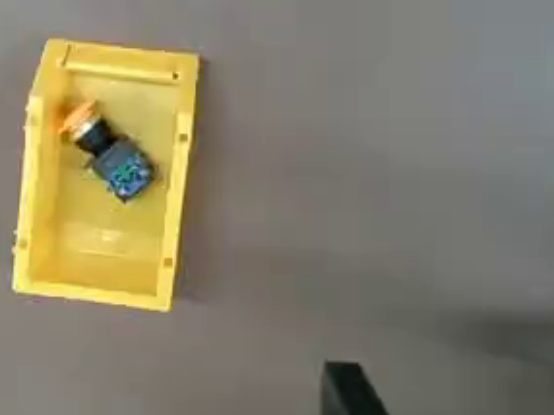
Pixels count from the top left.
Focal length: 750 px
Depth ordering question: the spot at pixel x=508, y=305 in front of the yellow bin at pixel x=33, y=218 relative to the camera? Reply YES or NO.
NO

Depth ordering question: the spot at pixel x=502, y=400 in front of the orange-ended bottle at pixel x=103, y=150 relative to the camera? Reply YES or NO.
NO

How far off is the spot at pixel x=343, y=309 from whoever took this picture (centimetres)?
63.4 cm

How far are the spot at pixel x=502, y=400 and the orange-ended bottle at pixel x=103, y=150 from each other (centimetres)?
38.2 cm

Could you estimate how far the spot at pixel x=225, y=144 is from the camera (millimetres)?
591 mm

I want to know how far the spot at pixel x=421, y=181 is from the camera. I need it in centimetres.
61.6 cm

